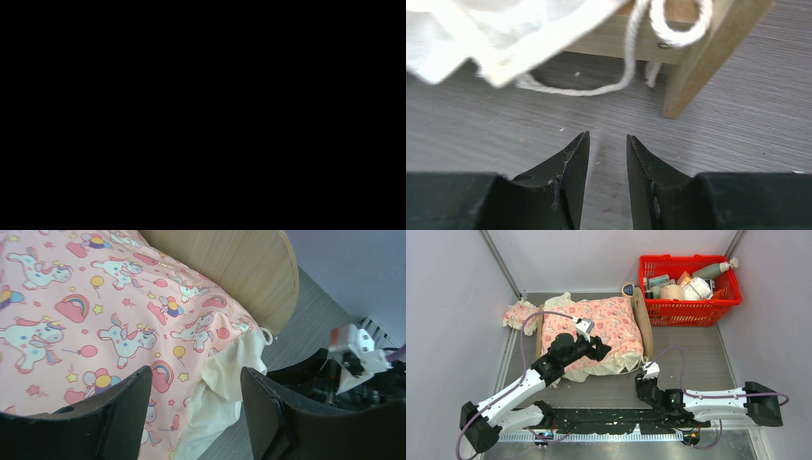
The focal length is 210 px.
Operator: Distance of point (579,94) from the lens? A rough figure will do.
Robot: 9 inches
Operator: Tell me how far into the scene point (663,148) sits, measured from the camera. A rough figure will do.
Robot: 8 inches
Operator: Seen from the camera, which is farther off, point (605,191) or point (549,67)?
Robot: point (549,67)
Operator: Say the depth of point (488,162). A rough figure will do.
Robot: 9 inches
